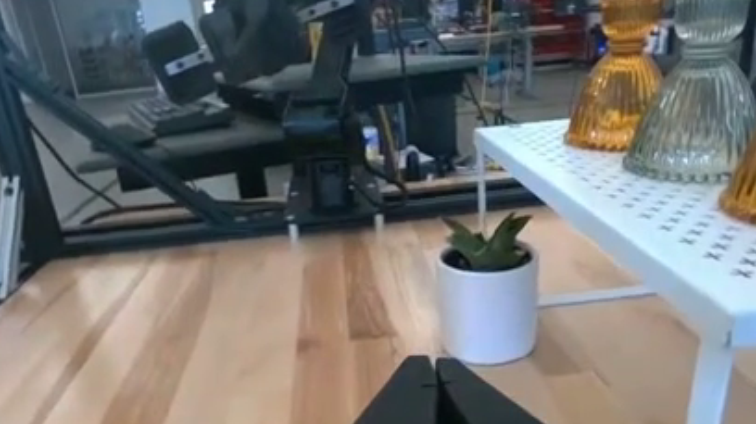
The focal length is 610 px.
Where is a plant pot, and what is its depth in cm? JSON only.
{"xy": [484, 297], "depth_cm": 41.8}
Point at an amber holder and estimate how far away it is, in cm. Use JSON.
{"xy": [621, 87], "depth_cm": 36.9}
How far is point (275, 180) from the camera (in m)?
1.041
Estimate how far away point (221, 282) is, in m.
0.622
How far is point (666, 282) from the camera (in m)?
0.206
